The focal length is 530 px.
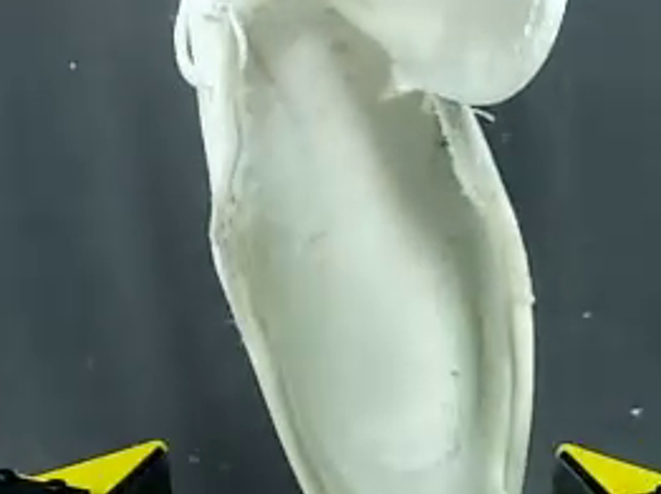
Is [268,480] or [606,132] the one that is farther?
[268,480]

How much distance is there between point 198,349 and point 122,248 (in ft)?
0.181

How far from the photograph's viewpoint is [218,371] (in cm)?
22.5

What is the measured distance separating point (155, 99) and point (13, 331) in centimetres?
13.3

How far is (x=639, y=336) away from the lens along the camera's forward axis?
0.214m

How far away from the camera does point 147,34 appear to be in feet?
0.701

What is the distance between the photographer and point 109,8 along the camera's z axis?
0.214 meters

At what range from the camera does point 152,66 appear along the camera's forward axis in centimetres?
21.5

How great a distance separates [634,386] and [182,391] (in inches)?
8.24

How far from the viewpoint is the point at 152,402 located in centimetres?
22.9

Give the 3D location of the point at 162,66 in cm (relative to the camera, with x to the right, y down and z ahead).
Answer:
(-7.3, -7.8, 21.5)

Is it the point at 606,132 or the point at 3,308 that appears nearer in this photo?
the point at 606,132

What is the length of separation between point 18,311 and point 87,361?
4.5 centimetres

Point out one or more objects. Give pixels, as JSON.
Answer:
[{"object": "shoe", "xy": [372, 303]}]

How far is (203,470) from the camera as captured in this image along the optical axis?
9.09 inches

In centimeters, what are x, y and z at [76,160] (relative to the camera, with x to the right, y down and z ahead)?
(-11.5, -4.0, 22.0)

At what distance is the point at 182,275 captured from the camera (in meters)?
0.222
